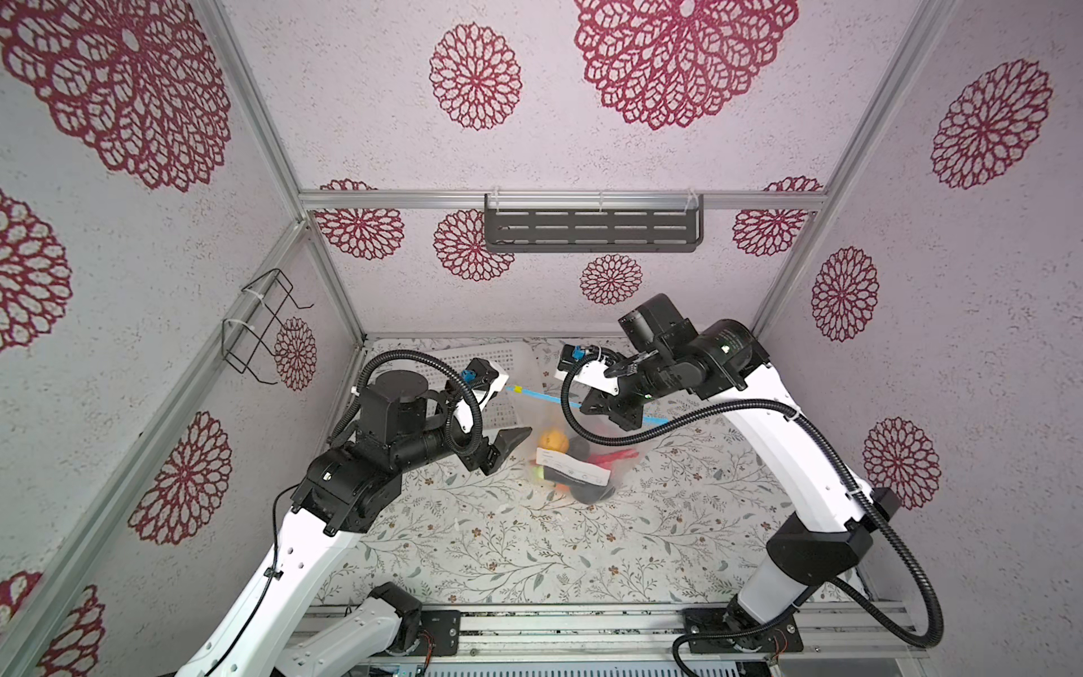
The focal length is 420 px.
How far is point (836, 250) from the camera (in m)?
0.954
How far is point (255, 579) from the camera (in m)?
0.398
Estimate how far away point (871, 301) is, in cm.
86.2
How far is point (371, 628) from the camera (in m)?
0.591
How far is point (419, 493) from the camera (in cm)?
92.9
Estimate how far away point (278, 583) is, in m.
0.392
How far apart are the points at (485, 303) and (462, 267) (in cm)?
12.8
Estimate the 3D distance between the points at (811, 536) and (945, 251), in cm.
59.2
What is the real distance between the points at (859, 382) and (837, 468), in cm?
59.9
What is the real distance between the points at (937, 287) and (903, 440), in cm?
28.0
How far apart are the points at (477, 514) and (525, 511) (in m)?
0.104
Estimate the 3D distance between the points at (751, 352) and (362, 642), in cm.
62.3
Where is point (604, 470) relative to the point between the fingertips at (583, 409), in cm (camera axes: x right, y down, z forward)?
4.4, 11.3, 6.5
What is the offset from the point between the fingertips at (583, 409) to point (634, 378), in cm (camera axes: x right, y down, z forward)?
5.5, -5.1, -11.7
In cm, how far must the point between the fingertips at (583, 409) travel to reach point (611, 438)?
19.7
